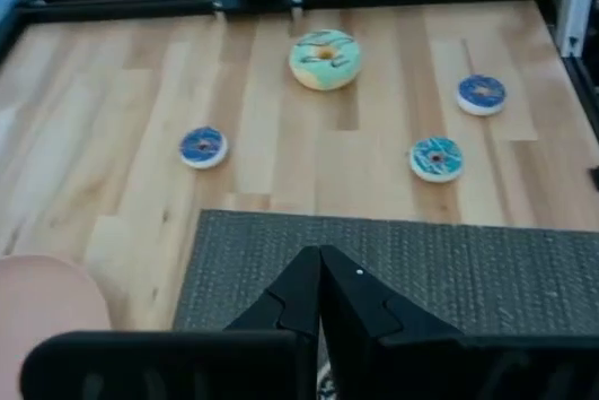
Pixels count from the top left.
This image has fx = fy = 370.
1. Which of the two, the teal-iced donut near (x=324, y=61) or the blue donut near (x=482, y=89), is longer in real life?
teal-iced donut
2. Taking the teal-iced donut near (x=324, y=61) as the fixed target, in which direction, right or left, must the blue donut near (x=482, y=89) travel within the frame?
left
